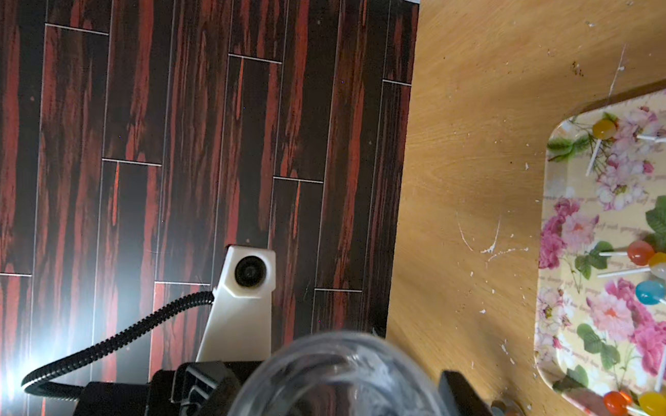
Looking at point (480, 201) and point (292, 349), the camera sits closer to point (292, 349).
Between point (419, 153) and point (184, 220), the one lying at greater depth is point (184, 220).
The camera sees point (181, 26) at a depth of 683 millimeters.
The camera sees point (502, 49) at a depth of 407 millimeters.
